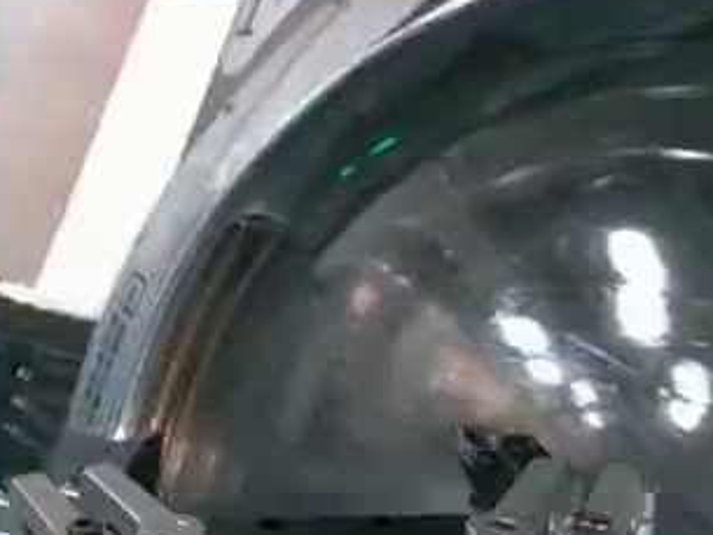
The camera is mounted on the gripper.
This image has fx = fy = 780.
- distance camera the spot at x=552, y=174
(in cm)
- Somewhere near 36.2 cm.
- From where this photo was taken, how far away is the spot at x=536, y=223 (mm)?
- Roughly 367 mm.
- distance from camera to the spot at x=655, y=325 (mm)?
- It's 329 mm away.
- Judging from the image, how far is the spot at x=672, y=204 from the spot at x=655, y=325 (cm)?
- approx 5.0 cm
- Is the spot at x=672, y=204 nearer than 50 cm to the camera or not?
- Yep
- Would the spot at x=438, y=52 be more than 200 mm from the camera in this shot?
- Yep
